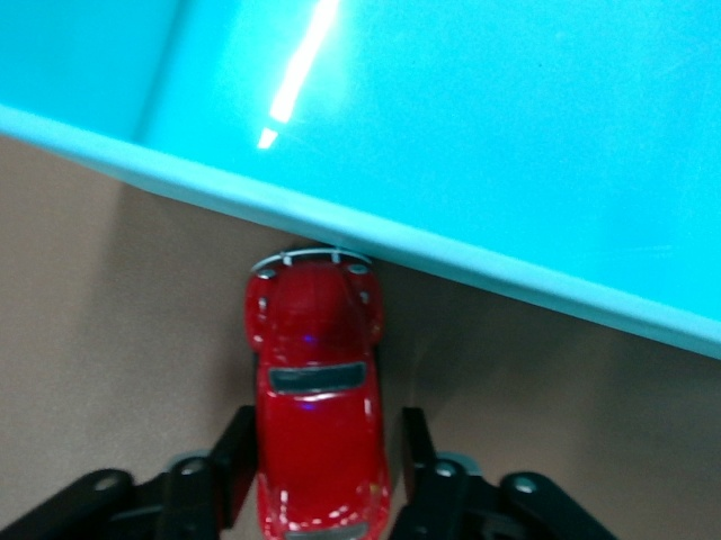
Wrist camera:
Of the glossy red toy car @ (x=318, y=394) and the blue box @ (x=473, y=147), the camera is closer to the glossy red toy car.
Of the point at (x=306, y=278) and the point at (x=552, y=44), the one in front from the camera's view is the point at (x=306, y=278).
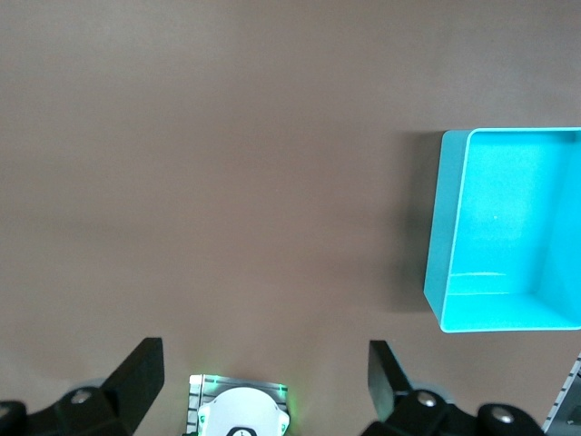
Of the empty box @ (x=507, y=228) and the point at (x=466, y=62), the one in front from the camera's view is the point at (x=466, y=62).
